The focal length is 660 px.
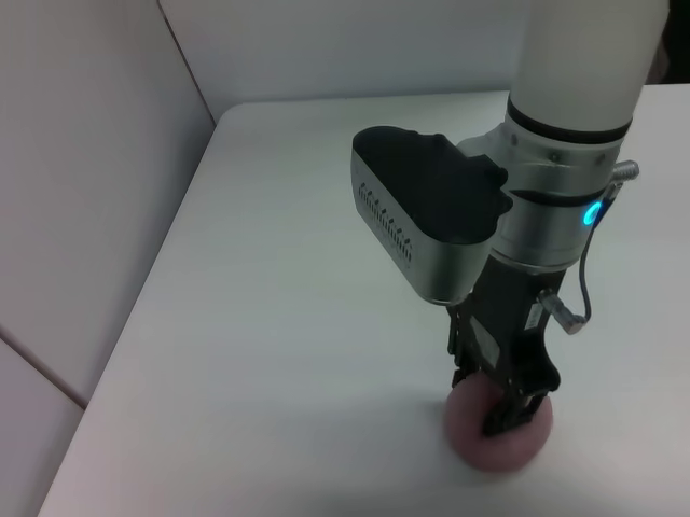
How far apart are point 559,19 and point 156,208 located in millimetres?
533

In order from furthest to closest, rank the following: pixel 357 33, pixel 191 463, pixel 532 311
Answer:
pixel 357 33 → pixel 191 463 → pixel 532 311

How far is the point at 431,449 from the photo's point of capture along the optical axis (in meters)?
0.515

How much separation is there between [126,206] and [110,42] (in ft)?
0.521

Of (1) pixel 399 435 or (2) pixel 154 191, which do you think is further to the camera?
(2) pixel 154 191

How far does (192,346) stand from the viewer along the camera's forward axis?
604 millimetres

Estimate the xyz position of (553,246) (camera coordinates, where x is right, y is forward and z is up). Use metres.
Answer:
(0.113, 0.357, 0.011)

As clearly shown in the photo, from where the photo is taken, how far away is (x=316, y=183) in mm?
693

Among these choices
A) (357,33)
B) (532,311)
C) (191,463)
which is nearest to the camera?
(532,311)

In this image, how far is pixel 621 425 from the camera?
501 millimetres

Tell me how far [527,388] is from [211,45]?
0.562 m

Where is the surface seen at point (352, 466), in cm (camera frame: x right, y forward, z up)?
(0.6, 51.9, -15.8)

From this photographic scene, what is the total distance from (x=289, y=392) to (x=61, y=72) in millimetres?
340

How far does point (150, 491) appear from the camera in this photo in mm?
533

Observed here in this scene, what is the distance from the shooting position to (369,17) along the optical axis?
724 millimetres

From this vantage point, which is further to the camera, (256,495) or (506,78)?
(506,78)

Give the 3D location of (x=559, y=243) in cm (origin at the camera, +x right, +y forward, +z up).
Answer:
(11.6, 35.7, 1.2)

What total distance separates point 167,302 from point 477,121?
383mm

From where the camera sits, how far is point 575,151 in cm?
32.3

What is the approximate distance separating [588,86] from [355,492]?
342 mm

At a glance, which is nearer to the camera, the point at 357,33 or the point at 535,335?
the point at 535,335

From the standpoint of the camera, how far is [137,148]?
0.693 m

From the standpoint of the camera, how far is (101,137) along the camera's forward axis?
2.081 feet
